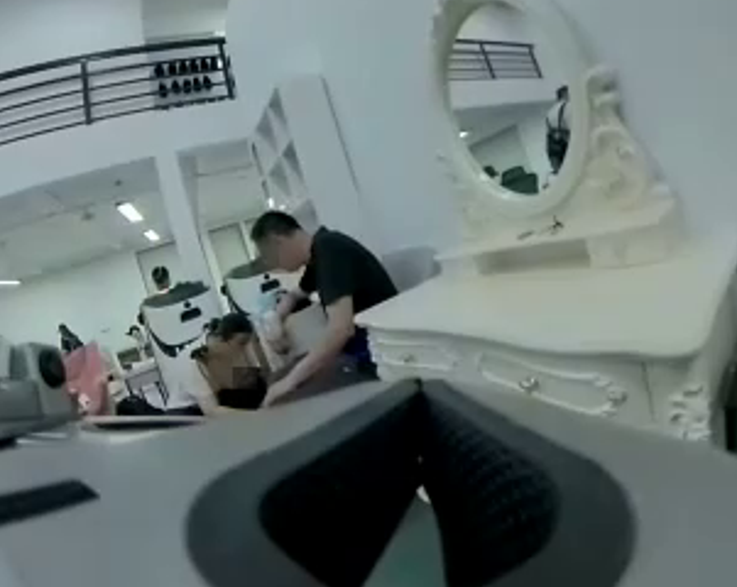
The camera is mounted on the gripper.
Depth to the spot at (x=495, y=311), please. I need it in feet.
Around 2.5 ft
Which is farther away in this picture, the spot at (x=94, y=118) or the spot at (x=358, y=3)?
The spot at (x=94, y=118)
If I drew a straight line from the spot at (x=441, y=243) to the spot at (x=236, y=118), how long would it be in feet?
Around 10.0 ft
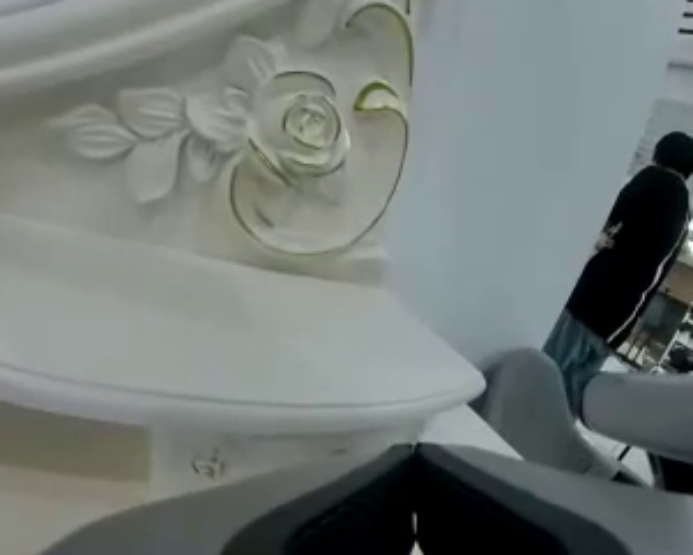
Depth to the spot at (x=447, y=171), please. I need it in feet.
Around 1.0 ft
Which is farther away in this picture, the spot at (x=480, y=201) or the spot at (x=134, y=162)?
The spot at (x=480, y=201)
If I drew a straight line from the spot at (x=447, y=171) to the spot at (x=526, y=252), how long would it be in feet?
Around 0.7 ft
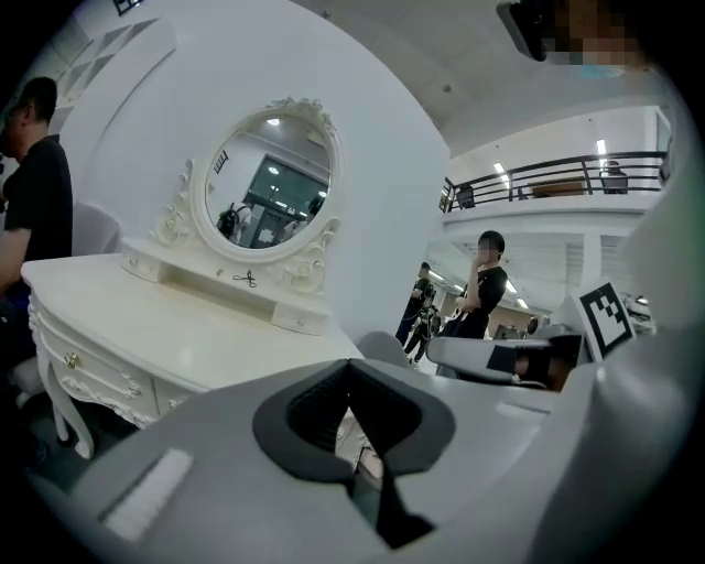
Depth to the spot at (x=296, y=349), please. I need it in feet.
Around 1.3 ft
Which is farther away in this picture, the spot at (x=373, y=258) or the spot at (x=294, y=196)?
The spot at (x=373, y=258)
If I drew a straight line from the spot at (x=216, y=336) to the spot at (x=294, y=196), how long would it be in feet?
Around 1.8 ft
